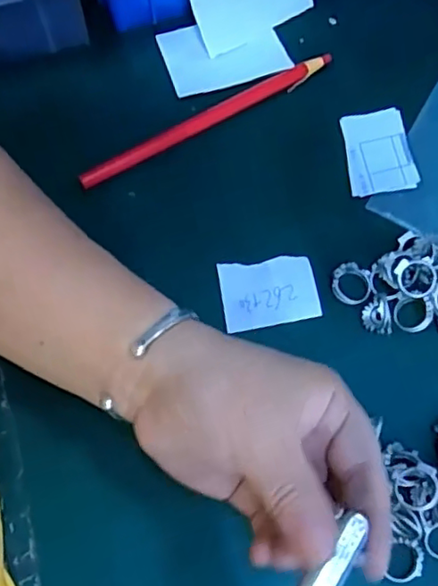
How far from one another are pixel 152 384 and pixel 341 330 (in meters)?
0.128

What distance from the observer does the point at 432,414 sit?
0.304 m

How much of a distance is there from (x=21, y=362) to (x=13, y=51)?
20.3 centimetres

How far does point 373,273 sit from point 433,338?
4.8cm

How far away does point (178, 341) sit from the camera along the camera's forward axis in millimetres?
238

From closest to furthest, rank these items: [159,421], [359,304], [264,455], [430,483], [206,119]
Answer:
[264,455]
[159,421]
[430,483]
[359,304]
[206,119]

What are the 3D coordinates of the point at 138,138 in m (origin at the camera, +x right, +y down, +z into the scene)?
(-0.047, -0.089, 0.360)

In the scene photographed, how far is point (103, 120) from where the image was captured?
36.8 cm

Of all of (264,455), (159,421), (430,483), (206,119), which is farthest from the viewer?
(206,119)

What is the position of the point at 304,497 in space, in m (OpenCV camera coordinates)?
(0.030, 0.072, 0.202)

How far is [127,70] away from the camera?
0.385m

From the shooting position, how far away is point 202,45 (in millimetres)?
385

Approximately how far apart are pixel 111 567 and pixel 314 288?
180mm

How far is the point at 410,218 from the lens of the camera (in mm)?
345

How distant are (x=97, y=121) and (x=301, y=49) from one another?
135 millimetres

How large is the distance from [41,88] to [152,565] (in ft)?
0.933

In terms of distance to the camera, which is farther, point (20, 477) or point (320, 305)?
point (320, 305)

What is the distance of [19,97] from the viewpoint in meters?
0.374

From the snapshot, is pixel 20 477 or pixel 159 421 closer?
pixel 159 421

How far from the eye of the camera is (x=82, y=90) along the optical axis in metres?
0.379

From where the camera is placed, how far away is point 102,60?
38.9cm

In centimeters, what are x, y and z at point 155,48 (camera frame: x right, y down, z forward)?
(-3.9, -14.9, 38.8)

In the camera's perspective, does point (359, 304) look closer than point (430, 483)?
No
